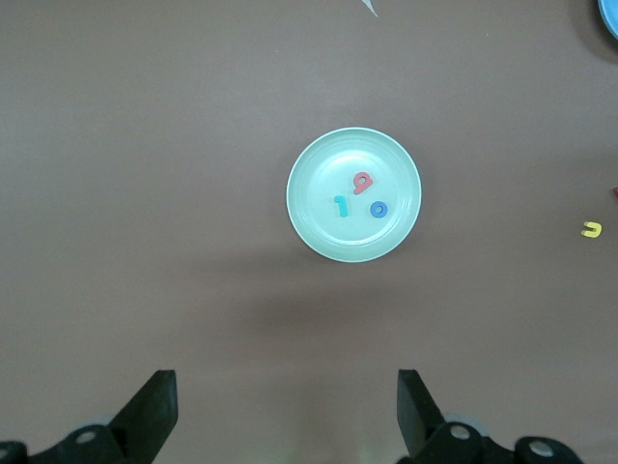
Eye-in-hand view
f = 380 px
Q: Is the green plate at pixel 323,233 higher or lower than the gripper's aim point in the wrist camera, and by what distance? No need to be exact.
A: up by 0.03 meters
Q: Test item: indicate whether the green plate at pixel 323,233 is located left or right of the gripper.
A: right
Q: 0.6 meters forward along the gripper axis — would that still leave it short of the green plate at pixel 323,233?
A: nope
